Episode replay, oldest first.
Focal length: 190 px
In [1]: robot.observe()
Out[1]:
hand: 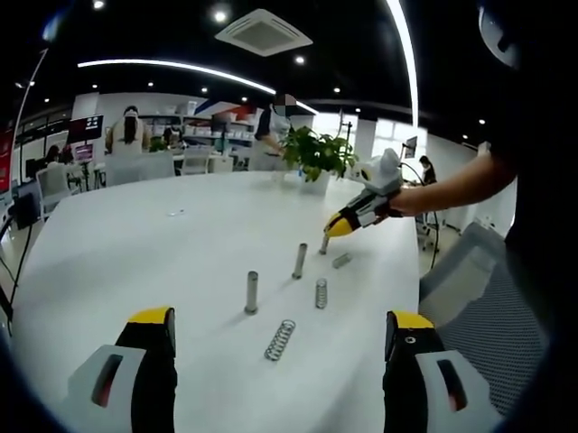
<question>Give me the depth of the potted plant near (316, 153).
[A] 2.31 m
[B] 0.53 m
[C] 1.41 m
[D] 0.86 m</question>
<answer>[D]</answer>
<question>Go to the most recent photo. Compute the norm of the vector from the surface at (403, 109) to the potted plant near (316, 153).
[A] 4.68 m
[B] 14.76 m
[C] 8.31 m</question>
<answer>[A]</answer>
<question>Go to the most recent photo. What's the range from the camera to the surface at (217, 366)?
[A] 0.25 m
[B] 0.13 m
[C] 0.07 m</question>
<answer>[B]</answer>
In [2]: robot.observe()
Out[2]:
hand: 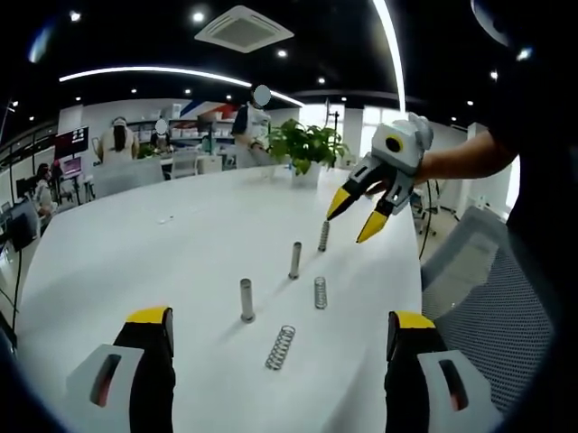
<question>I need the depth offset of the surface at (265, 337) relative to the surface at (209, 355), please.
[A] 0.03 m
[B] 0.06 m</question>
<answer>[A]</answer>
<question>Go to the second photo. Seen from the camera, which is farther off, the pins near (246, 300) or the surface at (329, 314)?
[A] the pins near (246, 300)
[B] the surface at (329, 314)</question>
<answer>[B]</answer>
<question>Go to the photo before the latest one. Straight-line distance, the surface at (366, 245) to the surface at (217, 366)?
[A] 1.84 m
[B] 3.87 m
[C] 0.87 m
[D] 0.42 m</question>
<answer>[D]</answer>
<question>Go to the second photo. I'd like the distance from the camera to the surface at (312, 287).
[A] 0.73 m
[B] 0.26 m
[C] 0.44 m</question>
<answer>[B]</answer>
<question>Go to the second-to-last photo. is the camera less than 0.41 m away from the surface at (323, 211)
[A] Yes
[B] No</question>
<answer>[B]</answer>
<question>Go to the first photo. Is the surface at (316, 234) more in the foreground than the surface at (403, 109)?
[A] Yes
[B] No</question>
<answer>[A]</answer>
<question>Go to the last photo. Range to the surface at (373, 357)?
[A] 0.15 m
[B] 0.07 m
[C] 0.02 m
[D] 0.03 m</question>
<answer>[A]</answer>
